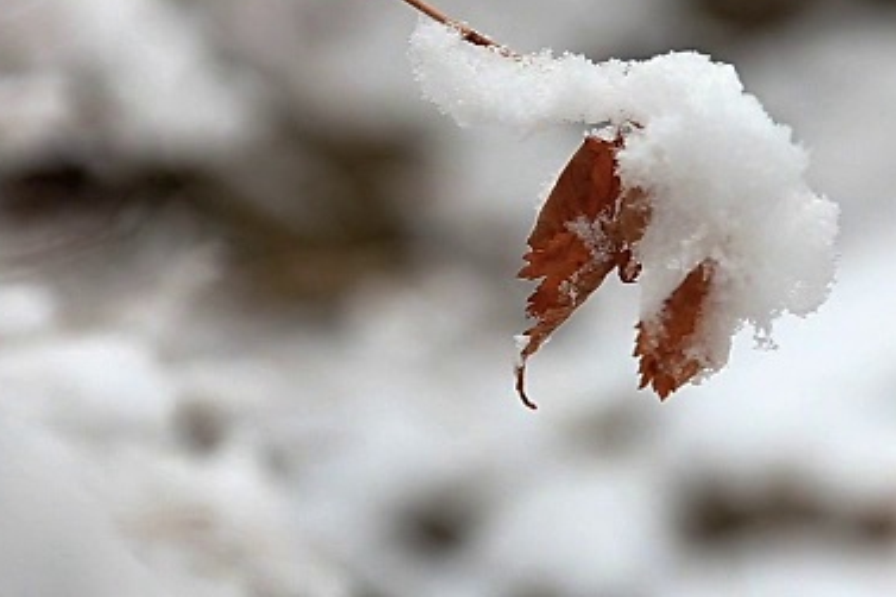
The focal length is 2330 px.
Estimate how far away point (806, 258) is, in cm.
34.5
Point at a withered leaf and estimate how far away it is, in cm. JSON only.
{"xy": [578, 241], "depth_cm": 35.9}
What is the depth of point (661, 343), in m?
0.352
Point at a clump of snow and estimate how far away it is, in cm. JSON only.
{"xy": [666, 160], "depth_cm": 34.9}
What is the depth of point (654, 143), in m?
0.349
